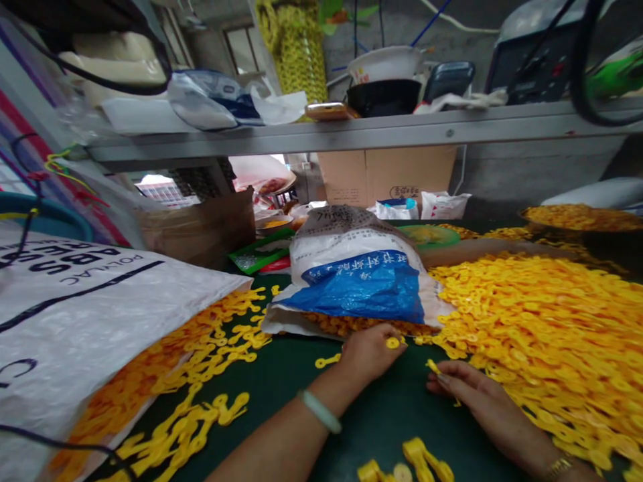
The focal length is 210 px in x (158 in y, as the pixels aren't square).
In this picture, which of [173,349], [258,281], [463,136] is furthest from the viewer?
[258,281]

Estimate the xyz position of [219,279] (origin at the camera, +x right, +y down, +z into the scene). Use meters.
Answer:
(-0.229, 0.117, 0.529)

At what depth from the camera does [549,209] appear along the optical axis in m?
0.755

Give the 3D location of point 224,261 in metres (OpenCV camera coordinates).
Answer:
(-0.325, 0.097, 0.787)

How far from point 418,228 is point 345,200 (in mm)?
1622

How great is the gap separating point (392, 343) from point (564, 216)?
896mm

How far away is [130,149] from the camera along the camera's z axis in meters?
0.431

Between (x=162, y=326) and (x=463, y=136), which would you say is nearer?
(x=463, y=136)

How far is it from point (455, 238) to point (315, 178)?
197.3cm

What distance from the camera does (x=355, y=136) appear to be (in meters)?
0.307

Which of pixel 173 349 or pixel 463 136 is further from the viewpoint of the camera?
pixel 173 349

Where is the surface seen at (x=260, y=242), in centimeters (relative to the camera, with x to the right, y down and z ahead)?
(-21.7, 0.9, 82.3)

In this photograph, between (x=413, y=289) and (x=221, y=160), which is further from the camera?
(x=221, y=160)

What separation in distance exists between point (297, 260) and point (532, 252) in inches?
25.66

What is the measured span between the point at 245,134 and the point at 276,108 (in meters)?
0.069

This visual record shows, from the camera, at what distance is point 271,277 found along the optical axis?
0.732 metres

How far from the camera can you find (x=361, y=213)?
584mm

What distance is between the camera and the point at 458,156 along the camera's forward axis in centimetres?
179.3

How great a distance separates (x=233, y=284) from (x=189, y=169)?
0.527 m

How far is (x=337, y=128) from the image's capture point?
30.7 centimetres

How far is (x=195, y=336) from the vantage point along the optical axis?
48.1 cm

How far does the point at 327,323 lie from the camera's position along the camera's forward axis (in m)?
0.458

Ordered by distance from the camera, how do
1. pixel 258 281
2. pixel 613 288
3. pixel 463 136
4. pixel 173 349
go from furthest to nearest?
1. pixel 258 281
2. pixel 173 349
3. pixel 613 288
4. pixel 463 136
